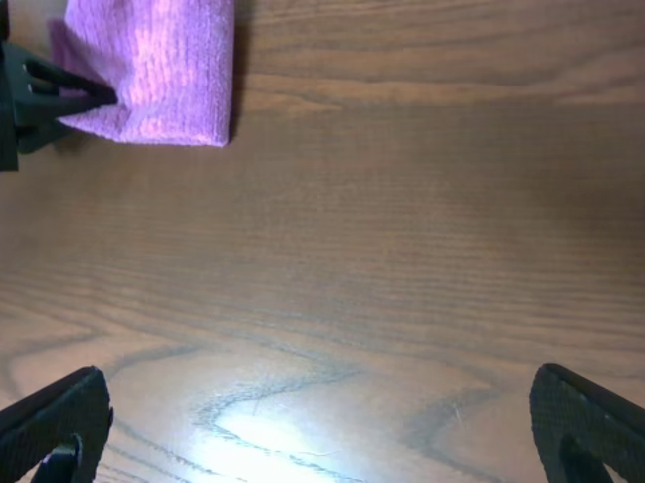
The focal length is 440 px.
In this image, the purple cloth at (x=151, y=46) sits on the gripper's left.
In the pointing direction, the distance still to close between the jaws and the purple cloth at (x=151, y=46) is 279 mm.
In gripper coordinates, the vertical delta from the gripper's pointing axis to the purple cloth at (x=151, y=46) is 68 mm up.
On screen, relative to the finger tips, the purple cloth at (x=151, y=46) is higher.
